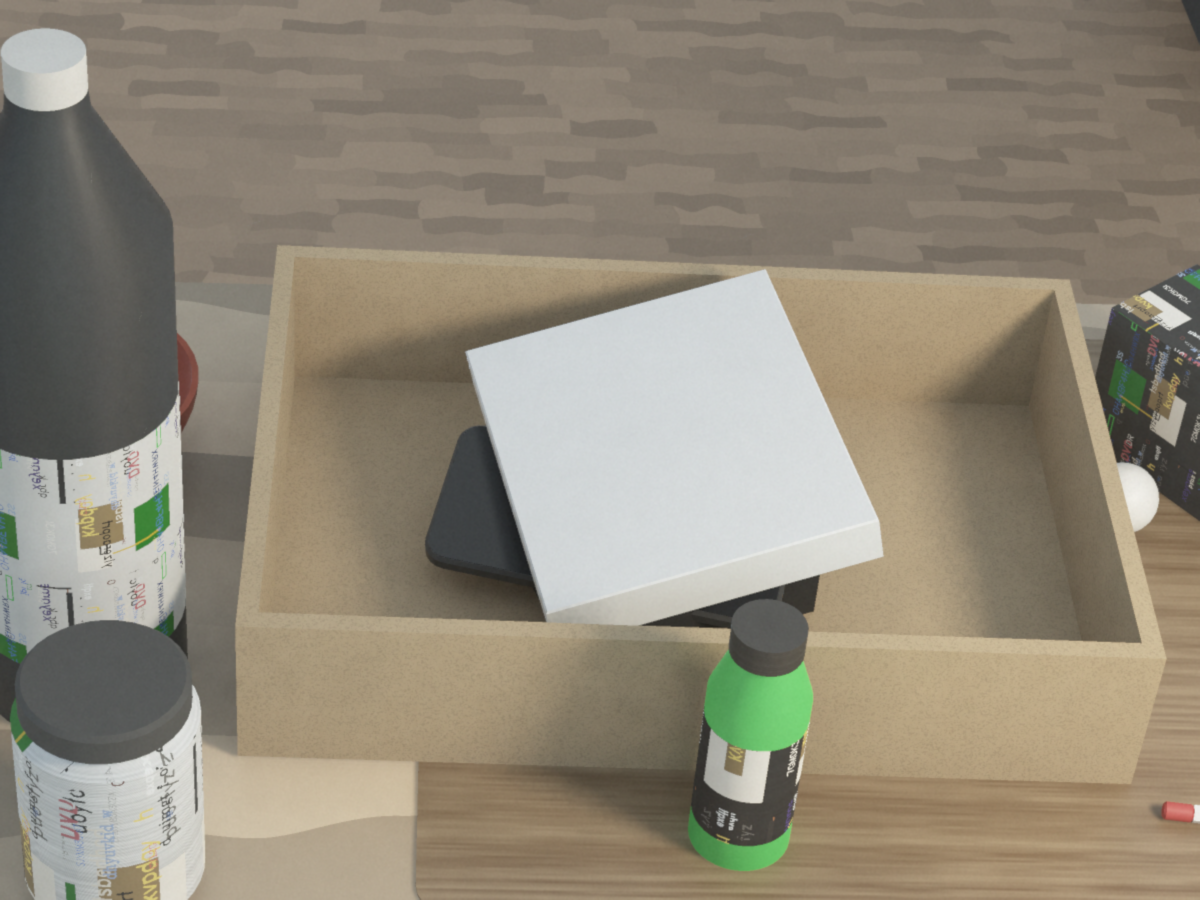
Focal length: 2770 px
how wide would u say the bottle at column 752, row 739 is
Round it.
4 cm
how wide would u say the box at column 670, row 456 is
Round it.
14 cm
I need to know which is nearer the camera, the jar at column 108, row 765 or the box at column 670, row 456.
The jar
